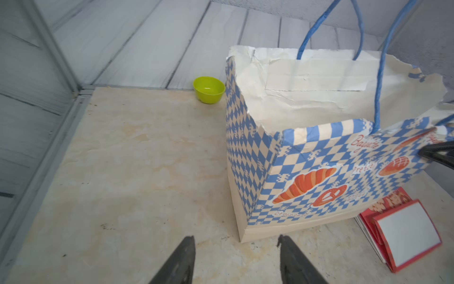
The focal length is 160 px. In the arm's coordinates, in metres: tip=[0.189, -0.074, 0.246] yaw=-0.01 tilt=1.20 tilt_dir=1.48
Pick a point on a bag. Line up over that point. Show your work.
Bag: at (319, 159)
Where the gripper would land: (204, 280)
Gap right in the picture ≈ 0.077 m
Gap up in the picture ≈ 0.064 m
Picture right, in the arm's axes = (cos(yaw), sin(yaw)) = (cos(-0.01), sin(-0.01)) = (1.000, -0.010)
Picture up, in the arm's axes = (-sin(yaw), cos(yaw)) = (0.010, 1.000)
Move = gap right * picture right + gap up * picture up = 0.077 * (1.000, -0.010) + 0.064 * (0.010, 1.000) = (0.078, 0.063) m
Target = tip + move = (0.189, -0.074) + (0.078, 0.063) = (0.267, -0.011) m
Length of the move = sqrt(0.078^2 + 0.063^2) = 0.100 m
Already lined up (within 0.02 m)? 0.100 >= 0.02, so no
